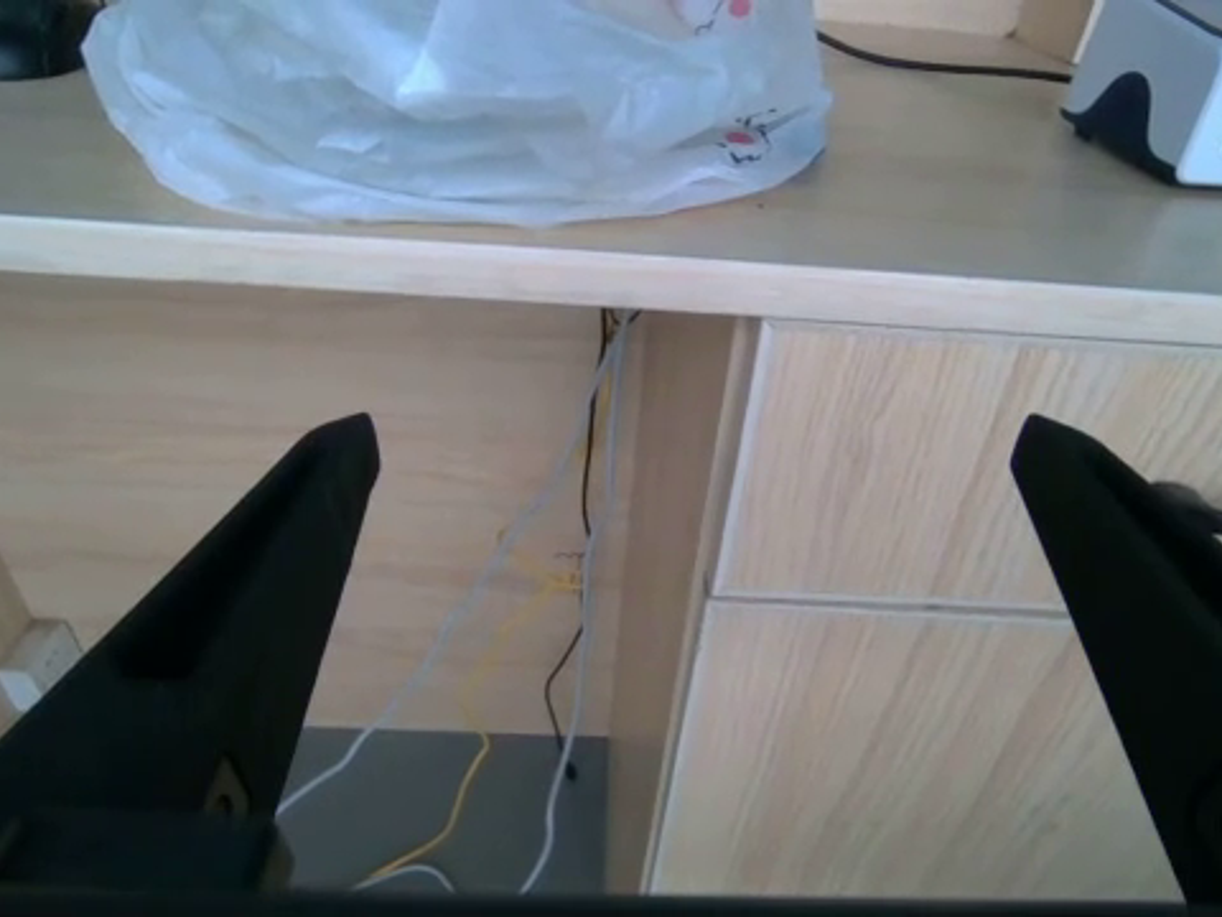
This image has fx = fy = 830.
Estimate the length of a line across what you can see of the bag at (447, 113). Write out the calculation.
Real span ~ 25.3 cm
Edges: (108, 113), (826, 113)
Apparent span = 826 - 108 = 718 px
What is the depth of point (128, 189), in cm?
29.3
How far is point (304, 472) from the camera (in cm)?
11.0
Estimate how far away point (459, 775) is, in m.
1.158
